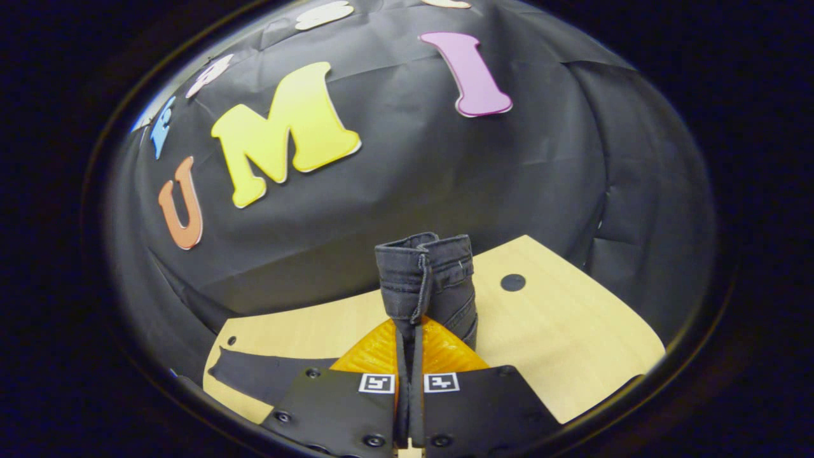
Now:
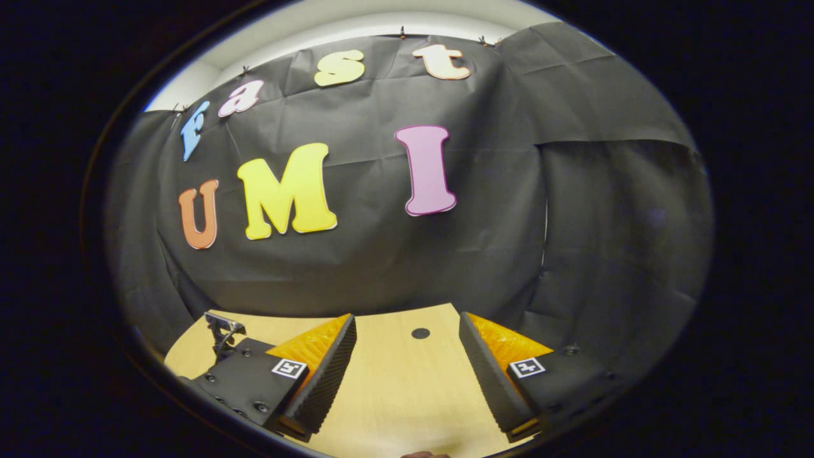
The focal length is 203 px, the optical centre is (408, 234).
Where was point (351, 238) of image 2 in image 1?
[388, 159]
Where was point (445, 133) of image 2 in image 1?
[474, 40]
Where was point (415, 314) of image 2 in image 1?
[492, 257]
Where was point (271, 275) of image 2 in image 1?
[282, 249]
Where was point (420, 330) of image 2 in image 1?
[510, 278]
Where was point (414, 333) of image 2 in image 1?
[505, 284]
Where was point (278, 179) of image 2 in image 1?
[265, 116]
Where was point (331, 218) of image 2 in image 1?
[351, 138]
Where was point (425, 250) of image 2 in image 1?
[491, 168]
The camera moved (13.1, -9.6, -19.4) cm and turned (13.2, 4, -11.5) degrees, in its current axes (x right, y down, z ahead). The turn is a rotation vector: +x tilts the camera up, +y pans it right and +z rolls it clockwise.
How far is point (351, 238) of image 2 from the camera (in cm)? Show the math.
Same point in image 1: (388, 159)
Lens distortion: too large to triangulate
Depth: about 60.8 cm
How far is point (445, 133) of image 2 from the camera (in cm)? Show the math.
Same point in image 1: (474, 40)
Lens distortion: too large to triangulate
Depth: about 58.4 cm
